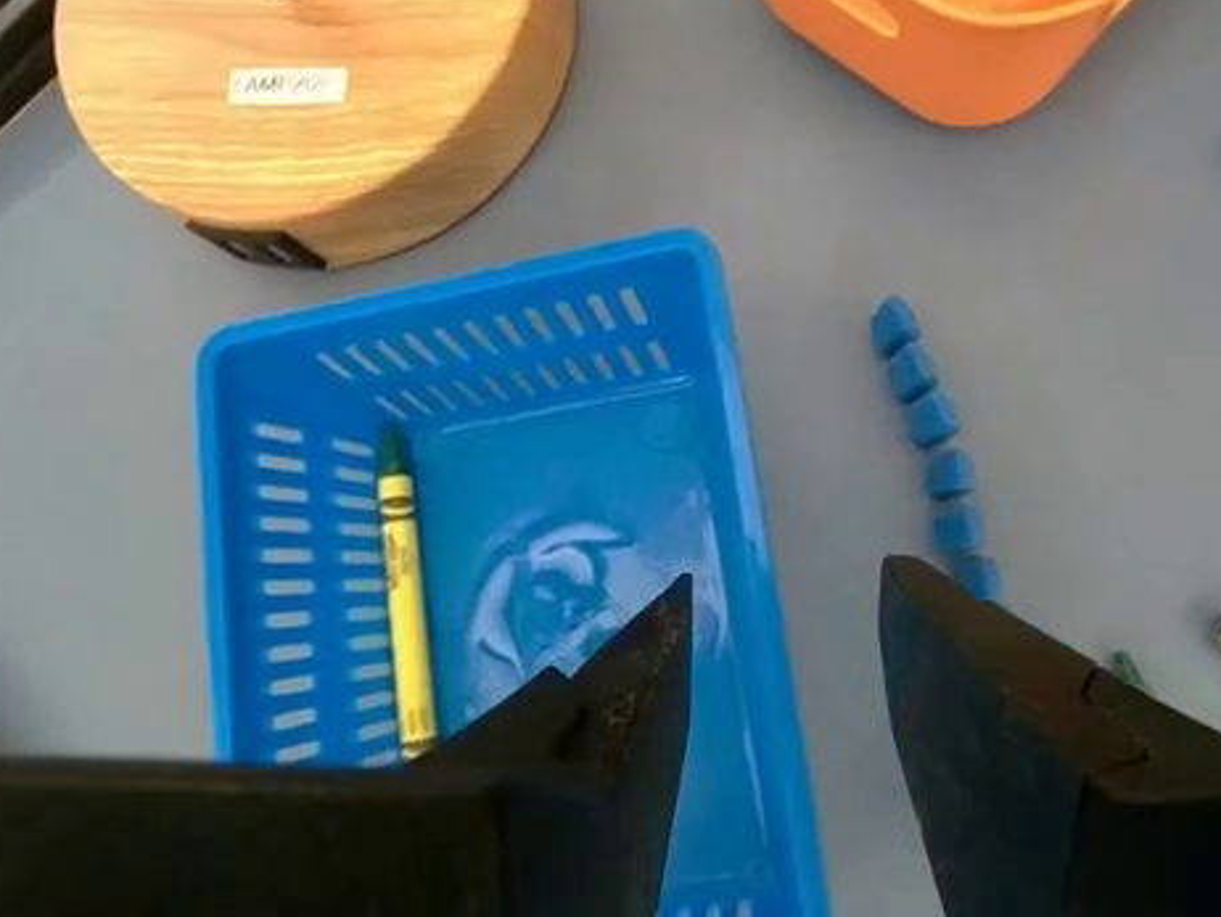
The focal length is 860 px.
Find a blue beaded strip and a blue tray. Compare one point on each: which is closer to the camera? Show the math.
Blue beaded strip: at (923, 442), depth ~ 20.1 cm
Blue tray: at (495, 469), depth ~ 22.4 cm
Depths: 20.1 < 22.4
Answer: blue beaded strip
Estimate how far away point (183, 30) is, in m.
0.223
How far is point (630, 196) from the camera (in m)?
0.232
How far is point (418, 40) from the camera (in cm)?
21.2
